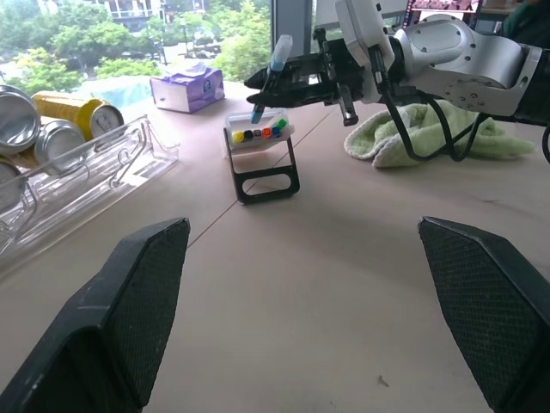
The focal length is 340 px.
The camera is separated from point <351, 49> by 26.6 centimetres.
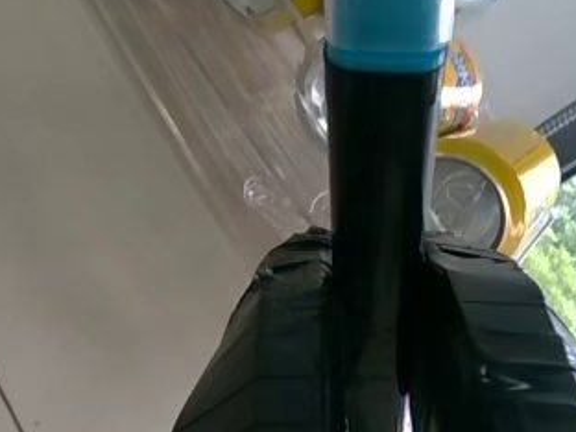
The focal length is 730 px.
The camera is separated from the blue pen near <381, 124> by 7.2 centimetres.
